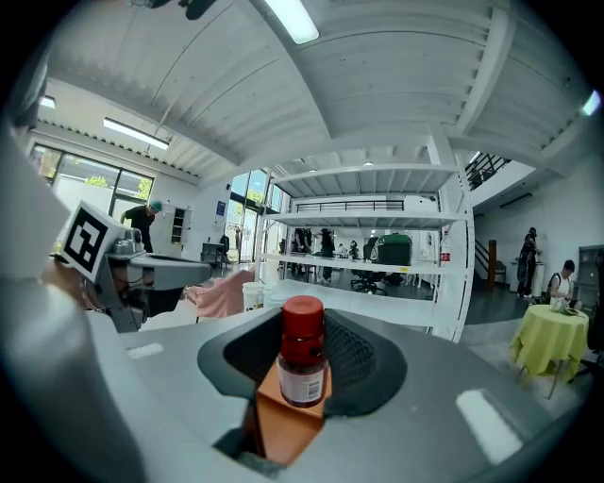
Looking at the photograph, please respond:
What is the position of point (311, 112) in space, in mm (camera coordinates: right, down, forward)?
(98, -1682, 1517)

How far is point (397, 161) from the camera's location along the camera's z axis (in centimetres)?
581.6

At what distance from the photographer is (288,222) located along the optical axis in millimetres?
1756

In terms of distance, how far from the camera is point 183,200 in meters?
3.181

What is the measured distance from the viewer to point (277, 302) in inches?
17.15

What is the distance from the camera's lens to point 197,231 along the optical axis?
362.6 cm

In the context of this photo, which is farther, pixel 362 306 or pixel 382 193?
pixel 382 193

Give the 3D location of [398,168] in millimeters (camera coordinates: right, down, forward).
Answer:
(786, -594, 988)

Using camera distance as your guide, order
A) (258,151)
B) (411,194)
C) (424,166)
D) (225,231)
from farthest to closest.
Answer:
1. (225,231)
2. (258,151)
3. (411,194)
4. (424,166)

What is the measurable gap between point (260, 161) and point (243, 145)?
17.59 inches

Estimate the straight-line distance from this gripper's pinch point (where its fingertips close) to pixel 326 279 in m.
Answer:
3.511

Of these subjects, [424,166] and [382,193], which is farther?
[382,193]

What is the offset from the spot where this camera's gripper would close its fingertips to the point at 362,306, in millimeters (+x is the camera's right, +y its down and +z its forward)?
(548, 566, 1089)

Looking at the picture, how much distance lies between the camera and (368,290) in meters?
2.694

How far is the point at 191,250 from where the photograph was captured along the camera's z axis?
11.289 ft

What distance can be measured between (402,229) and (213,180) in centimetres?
406.3

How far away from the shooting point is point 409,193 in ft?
4.655

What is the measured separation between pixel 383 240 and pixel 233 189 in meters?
5.431

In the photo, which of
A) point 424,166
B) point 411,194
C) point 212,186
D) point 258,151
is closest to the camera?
point 424,166

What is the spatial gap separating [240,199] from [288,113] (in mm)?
4372

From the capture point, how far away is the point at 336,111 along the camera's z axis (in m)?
1.443

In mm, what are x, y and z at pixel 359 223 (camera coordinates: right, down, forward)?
(573, -172, 1433)

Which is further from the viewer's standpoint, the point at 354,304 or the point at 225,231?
the point at 225,231

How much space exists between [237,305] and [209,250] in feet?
11.324

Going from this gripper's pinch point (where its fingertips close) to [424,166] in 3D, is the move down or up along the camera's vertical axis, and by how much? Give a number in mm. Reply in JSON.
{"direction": "up", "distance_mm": 659}

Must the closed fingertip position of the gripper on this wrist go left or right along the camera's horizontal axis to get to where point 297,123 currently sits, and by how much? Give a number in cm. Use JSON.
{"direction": "left", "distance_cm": 9.0}

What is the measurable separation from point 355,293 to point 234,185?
5.415 meters
